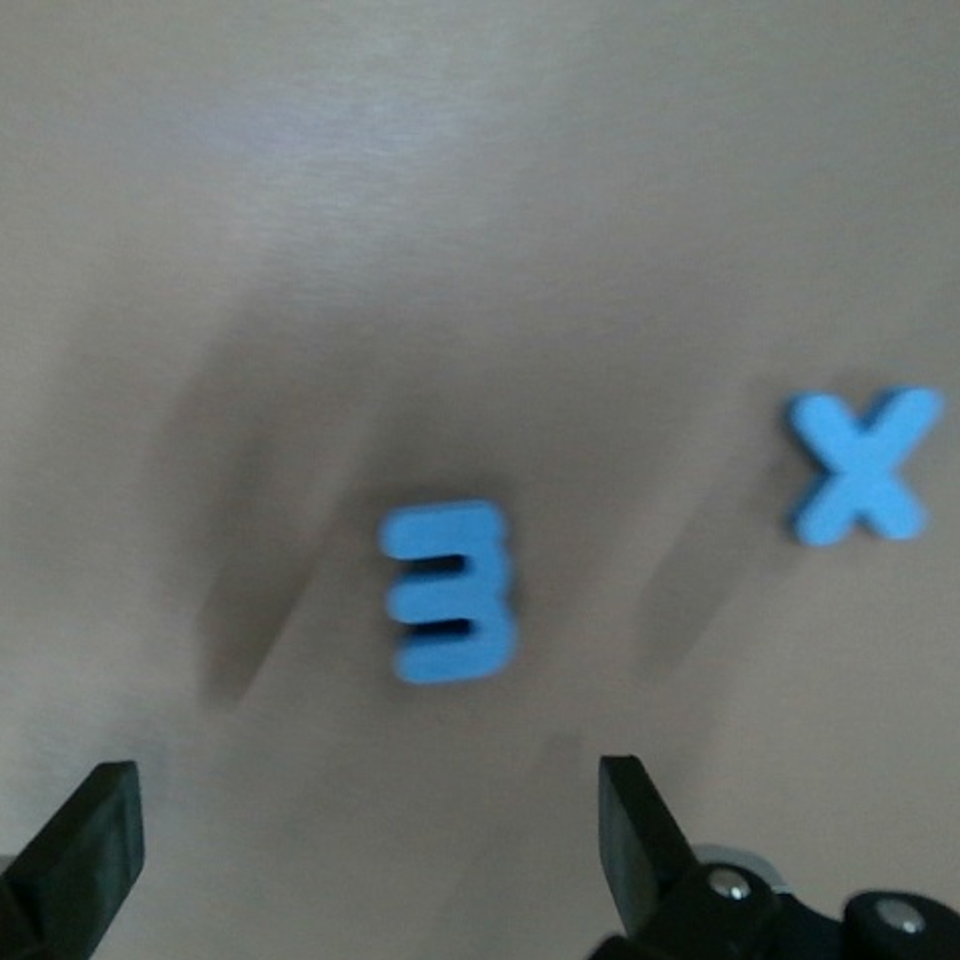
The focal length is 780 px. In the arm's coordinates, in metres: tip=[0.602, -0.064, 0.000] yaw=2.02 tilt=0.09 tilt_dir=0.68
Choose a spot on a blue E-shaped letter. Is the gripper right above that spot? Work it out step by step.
Blue E-shaped letter: at (450, 591)
Where the gripper would land: (373, 754)
Gap right in the image ≈ 0.016 m
Gap up in the image ≈ 0.041 m
Image right, in the arm's axes = (cos(yaw), sin(yaw)) = (cos(2.02), sin(2.02)) = (-0.434, 0.901)
Image up, in the arm's axes = (-sin(yaw), cos(yaw)) = (-0.901, -0.434)
Move = gap right * image right + gap up * image up = 0.016 * (-0.434, 0.901) + 0.041 * (-0.901, -0.434) = (-0.044, -0.003) m
Target = tip + move = (0.602, -0.064) + (-0.044, -0.003) = (0.558, -0.067) m
Distance to move = sqrt((-0.044)^2 + (-0.003)^2) = 0.044 m
Lined up (within 0.02 m)? 0.044 >= 0.02, so no
